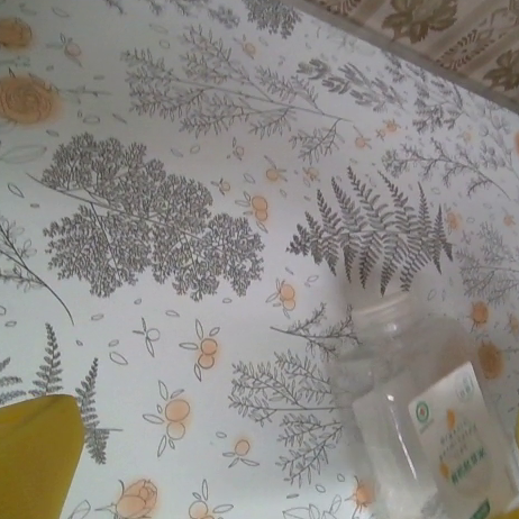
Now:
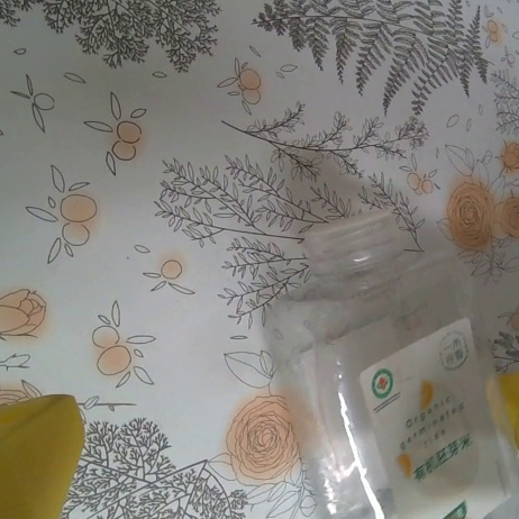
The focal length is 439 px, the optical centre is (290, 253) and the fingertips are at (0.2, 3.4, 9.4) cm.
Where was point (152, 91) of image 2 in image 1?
[223, 313]
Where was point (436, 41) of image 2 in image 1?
[413, 236]
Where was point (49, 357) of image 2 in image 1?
out of view
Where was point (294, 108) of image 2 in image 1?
[319, 307]
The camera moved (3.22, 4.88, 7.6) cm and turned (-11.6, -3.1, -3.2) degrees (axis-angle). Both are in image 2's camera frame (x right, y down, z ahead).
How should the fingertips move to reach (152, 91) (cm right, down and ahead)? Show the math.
Same point in image 1: (223, 313)
Lens distortion: small
With the camera's turn undone = (223, 313) rotated by (11.6, 3.1, 3.2) degrees = (247, 221)
Shift in y = 221 - 91 = 130 px
Pixels from centre = 221 - 253 = -32 px
Depth = (focal length * move down - pixels from centre * move ahead) / shift = (439 * 4.88 - (-32) * 7.6) / 130 = (2142.32 - (-243.2)) / 130 = 2385.52 / 130 = 18.4 cm
Right of the camera = (x - centre x) * depth / focal length = (152 - 290) * 18.4 / 439 = -5.8 cm
Down from the camera = (y - centre y) * depth / focal length = (91 - 253) * 18.4 / 439 = -6.8 cm
From the fingertips = (right, down, depth) - fingertips = (-5.8, -6.8, 18.4) - (0.2, 3.4, 9.4) = (-6.0, -10.2, 9.0) cm
Between the fingers? no
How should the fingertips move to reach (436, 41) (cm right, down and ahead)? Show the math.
Same point in image 1: (413, 236)
Lens distortion: small
With the camera's turn undone = (413, 236) rotated by (11.6, 3.1, 3.2) degrees = (446, 152)
Shift in y = 152 - 41 = 111 px
Pixels from centre = 152 - 253 = -101 px
Depth = (focal length * move down - pixels from centre * move ahead) / shift = (439 * 4.88 - (-101) * 7.6) / 111 = (2142.32 - (-767.6)) / 111 = 2909.92 / 111 = 26.2 cm
Right of the camera ~ 8.8 cm
Down from the camera ~ -12.8 cm
From the fingertips = (right, down, depth) - fingertips = (8.8, -12.8, 26.2) - (0.2, 3.4, 9.4) = (8.6, -16.2, 16.8) cm
Between the fingers? no
